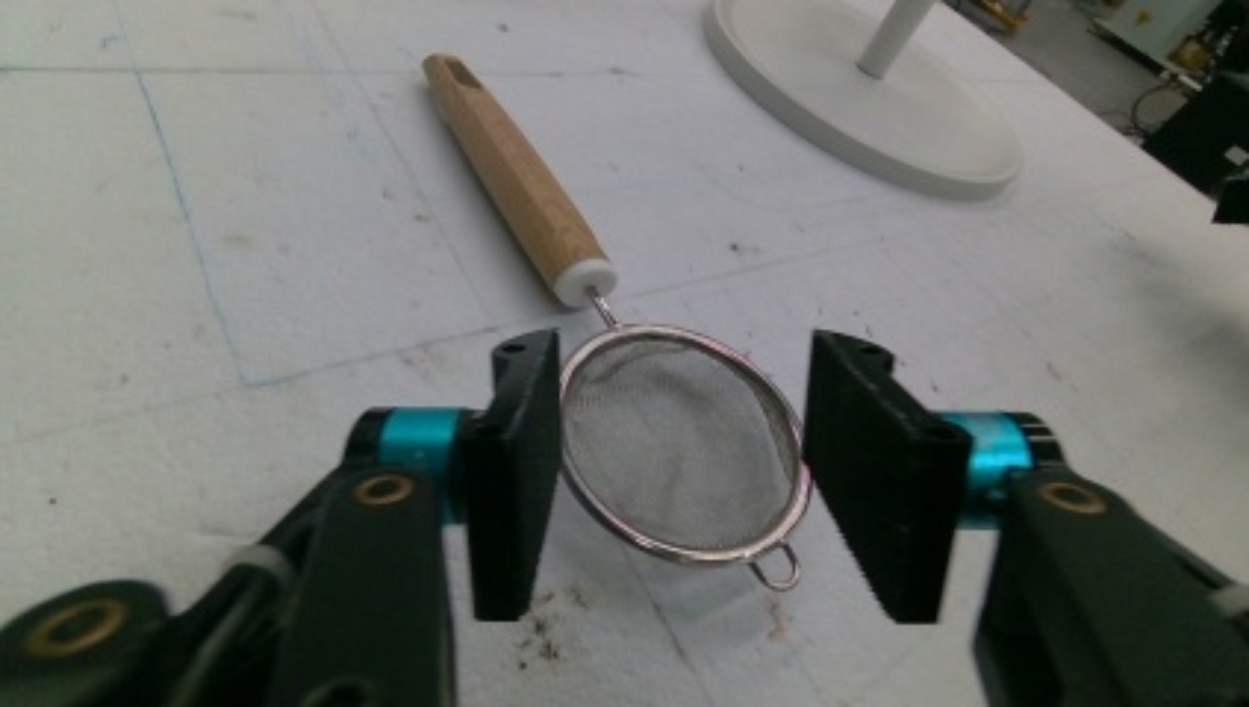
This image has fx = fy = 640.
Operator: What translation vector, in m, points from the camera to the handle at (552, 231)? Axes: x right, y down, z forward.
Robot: [-0.021, -0.036, 0.189]
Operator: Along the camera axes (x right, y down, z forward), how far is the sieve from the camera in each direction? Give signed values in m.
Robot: [0.017, 0.033, 0.174]
